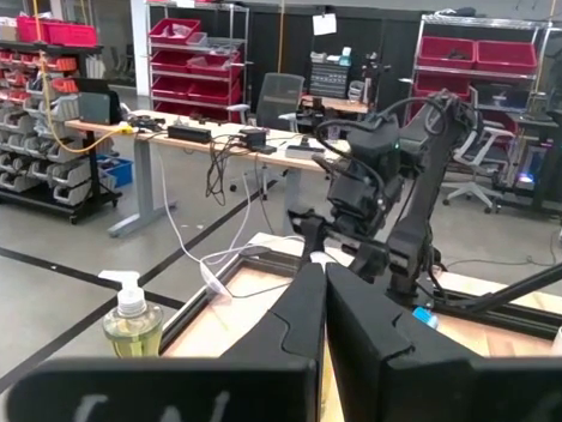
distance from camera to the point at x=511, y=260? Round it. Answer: The camera's distance to the point at x=511, y=260 comes out to 2.8 metres.
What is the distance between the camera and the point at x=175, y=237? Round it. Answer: The point at x=175, y=237 lies at roughly 2.9 metres from the camera.
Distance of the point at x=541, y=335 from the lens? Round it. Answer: Along the camera's viewing axis, the point at x=541, y=335 is 0.7 metres out.
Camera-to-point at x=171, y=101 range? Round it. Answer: In camera coordinates, the point at x=171, y=101 has a depth of 5.2 metres.
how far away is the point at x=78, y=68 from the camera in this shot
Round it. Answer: Measured from the camera, the point at x=78, y=68 is 2.7 metres away.
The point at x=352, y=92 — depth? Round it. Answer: The point at x=352, y=92 lies at roughly 4.7 metres from the camera.
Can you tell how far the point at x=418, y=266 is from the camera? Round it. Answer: Relative to the camera, the point at x=418, y=266 sits at a depth of 0.8 metres.
